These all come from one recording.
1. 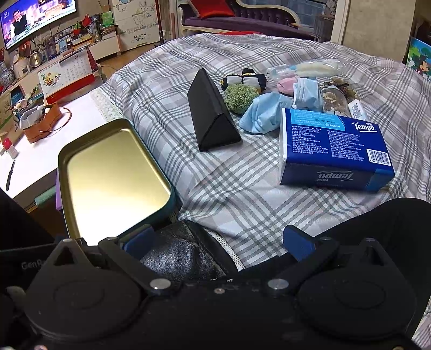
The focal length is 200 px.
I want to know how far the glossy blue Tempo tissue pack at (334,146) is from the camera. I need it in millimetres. Maybe 207 mm.
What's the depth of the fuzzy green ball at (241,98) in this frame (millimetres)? Roughly 309 mm from the viewpoint.
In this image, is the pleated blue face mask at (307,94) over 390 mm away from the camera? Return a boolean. False
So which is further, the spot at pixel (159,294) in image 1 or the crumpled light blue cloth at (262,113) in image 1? It's the crumpled light blue cloth at (262,113) in image 1.
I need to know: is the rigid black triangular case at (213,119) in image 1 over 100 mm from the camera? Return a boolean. True
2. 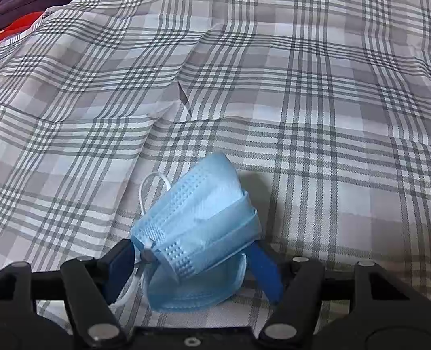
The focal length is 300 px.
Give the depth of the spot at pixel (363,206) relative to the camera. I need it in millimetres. The spot at pixel (363,206) sits about 187 mm away.
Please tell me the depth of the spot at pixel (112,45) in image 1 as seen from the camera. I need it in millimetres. The spot at pixel (112,45) in image 1 sits about 1820 mm away.
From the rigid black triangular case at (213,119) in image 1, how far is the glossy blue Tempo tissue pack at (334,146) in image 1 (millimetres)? I'd say 160 mm.
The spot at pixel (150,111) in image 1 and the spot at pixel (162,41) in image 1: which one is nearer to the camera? The spot at pixel (150,111) in image 1.
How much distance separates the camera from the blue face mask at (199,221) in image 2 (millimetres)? The blue face mask at (199,221) in image 2 sits about 131 mm away.
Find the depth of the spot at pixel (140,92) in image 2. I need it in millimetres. Estimated at 305 mm.
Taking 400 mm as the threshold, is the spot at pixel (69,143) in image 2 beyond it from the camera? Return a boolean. False
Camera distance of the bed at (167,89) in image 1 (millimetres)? That's 430 mm.
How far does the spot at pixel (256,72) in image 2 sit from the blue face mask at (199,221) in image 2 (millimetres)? Just about 214 mm.
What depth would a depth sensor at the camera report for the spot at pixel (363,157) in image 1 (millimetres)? 197 mm or so.
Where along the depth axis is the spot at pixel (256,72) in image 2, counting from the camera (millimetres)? The spot at pixel (256,72) in image 2 sits about 297 mm away.
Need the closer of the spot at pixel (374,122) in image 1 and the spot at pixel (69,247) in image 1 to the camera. It's the spot at pixel (69,247) in image 1.
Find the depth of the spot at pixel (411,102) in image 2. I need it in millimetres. Estimated at 248 mm.
